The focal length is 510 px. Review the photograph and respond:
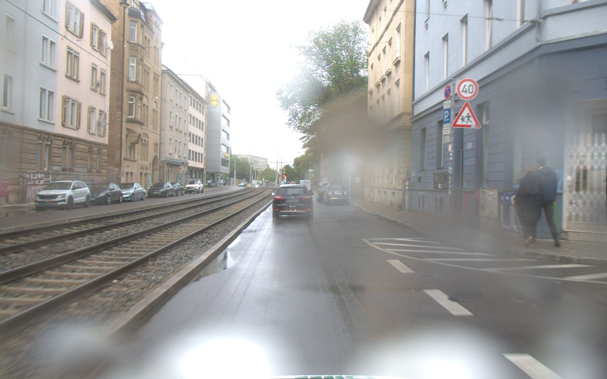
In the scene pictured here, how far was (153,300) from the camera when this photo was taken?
6.44 m

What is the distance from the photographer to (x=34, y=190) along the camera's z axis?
3207cm

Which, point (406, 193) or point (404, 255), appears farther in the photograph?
point (406, 193)

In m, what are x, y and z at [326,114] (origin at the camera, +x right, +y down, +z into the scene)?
(1.78, -6.76, 50.07)

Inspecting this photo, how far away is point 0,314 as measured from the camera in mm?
5922

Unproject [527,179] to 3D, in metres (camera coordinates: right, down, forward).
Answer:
(4.86, -0.14, 11.33)

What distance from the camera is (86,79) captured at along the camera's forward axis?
39.6 meters

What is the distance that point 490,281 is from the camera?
830 cm

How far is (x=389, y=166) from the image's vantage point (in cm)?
3515

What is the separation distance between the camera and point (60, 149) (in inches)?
1404

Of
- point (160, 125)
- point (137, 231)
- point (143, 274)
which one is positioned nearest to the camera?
point (143, 274)

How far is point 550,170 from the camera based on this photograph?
1145 centimetres

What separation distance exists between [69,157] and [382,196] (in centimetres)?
2286

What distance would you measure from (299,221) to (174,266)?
39.3ft

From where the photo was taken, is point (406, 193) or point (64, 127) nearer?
point (406, 193)

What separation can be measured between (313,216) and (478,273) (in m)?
13.1

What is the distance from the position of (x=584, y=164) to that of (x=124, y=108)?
44.7 metres

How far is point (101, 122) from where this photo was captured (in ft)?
140

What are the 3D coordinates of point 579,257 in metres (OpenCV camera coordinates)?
(5.34, 1.35, 10.08)

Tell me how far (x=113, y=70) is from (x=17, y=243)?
39.5 m

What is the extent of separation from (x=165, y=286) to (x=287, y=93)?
47.5 m

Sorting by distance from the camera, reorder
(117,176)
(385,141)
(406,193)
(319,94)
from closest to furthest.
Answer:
(406,193) < (385,141) < (117,176) < (319,94)

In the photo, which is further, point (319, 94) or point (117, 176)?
point (319, 94)
